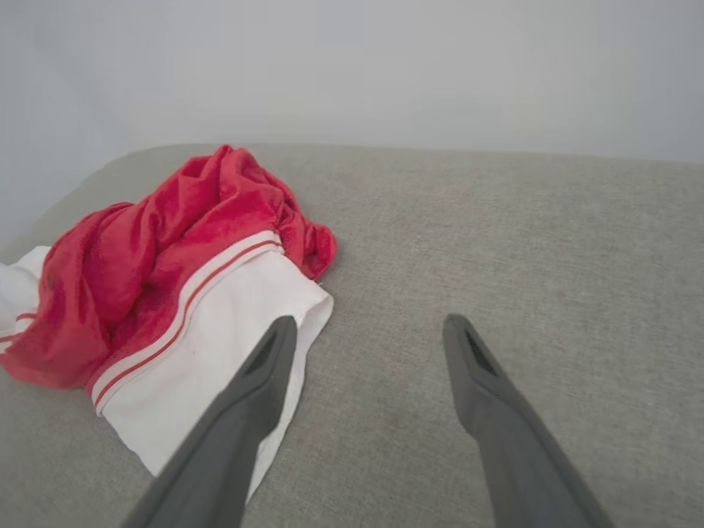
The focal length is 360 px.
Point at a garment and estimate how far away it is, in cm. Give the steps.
Location: (129, 314)
Opposite edges: (98, 413), (266, 170)
Size in pixels = √((266 − 98)² + (413 − 170)²) = 295 px
Physical size ≈ 19.0 cm
Depth = focal length × physical size / size in pixels = 360 × 19.0 / 295 = 23.2 cm
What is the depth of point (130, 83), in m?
0.623
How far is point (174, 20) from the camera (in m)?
0.490
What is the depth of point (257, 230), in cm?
22.6
